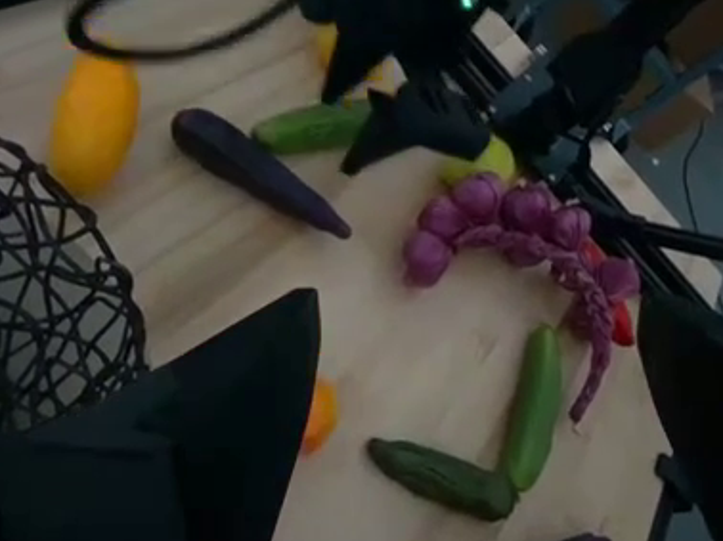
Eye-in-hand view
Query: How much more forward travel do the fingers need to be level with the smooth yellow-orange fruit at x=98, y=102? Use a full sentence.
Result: Looking down the gripper's axis, the fingertips are behind the smooth yellow-orange fruit at x=98, y=102 by 32.8 centimeters.
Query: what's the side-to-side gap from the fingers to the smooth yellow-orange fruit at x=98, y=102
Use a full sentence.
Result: Lining my fingers up with the smooth yellow-orange fruit at x=98, y=102 takes a sideways move of 24.1 centimeters left.
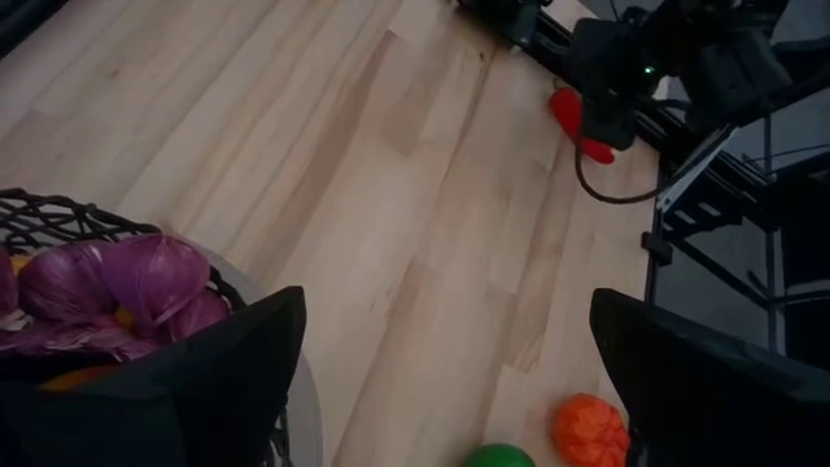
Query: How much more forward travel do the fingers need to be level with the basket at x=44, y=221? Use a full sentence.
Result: Looking down the gripper's axis, the fingertips are behind the basket at x=44, y=221 by 14.1 centimeters.
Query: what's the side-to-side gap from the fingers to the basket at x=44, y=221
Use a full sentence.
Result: Lining my fingers up with the basket at x=44, y=221 takes a sideways move of 23.5 centimeters left.
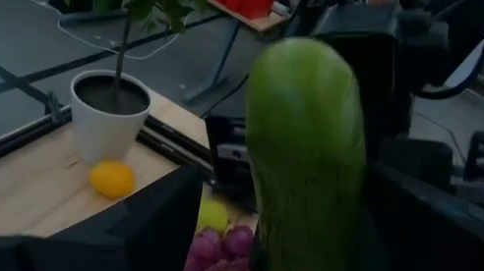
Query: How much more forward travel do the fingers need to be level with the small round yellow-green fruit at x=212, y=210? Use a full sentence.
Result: Looking down the gripper's axis, the fingertips are behind the small round yellow-green fruit at x=212, y=210 by 35.3 centimeters.
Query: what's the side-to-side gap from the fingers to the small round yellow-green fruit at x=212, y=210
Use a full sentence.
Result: Lining my fingers up with the small round yellow-green fruit at x=212, y=210 takes a sideways move of 8.9 centimeters left.
